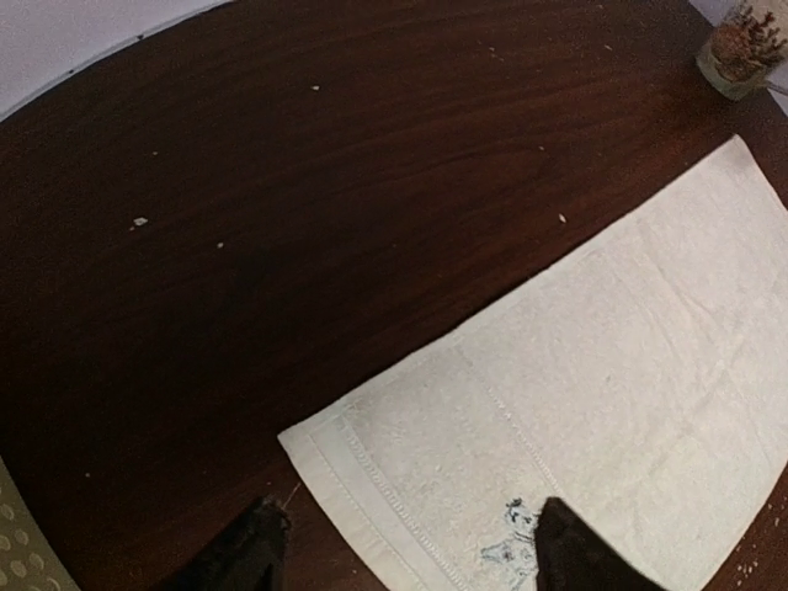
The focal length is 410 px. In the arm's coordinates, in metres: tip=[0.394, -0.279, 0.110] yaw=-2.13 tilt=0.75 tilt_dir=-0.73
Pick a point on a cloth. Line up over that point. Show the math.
Cloth: at (617, 388)
Going straight down, the gripper lands at: (376, 482)
Offset right in the image ~ 0.137 m
Offset up in the image ~ 0.045 m
Image right, in the arm's axes = (cos(yaw), sin(yaw)) = (cos(-2.13), sin(-2.13)) = (-0.531, -0.848)
Image up, in the arm's axes = (-sin(yaw), cos(yaw)) = (0.848, -0.531)
Move = offset right * image right + offset up * image up = 0.137 * (-0.531, -0.848) + 0.045 * (0.848, -0.531) = (-0.035, -0.140) m
Goal = tip + move = (0.394, -0.279) + (-0.035, -0.140) = (0.359, -0.419) m
Length of the move = sqrt((-0.035)**2 + (-0.140)**2) = 0.144 m
Lined up already (within 0.02 m)? 0.144 >= 0.02, so no
